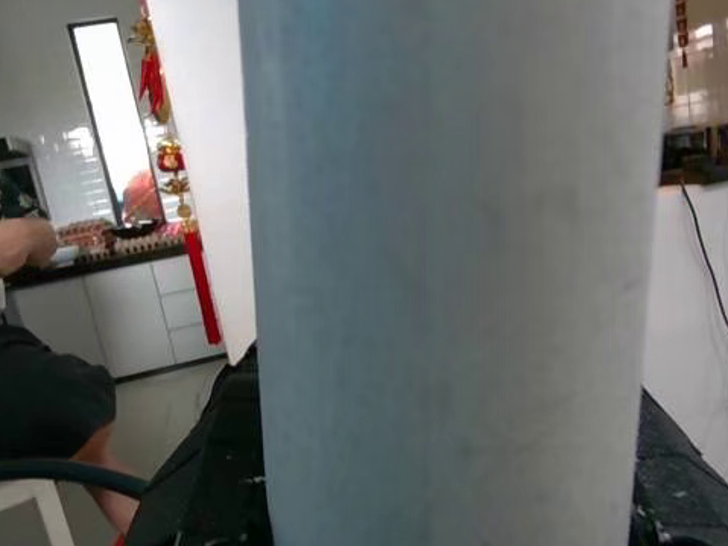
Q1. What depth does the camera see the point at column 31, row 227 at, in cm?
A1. 120.7 cm

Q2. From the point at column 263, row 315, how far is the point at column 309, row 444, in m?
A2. 0.013 m

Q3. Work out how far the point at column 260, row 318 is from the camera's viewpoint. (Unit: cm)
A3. 6.1 cm

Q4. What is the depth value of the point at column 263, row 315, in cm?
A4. 6.0 cm

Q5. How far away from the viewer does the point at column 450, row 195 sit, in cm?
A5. 5.4 cm

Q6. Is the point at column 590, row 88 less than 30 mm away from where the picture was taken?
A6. no

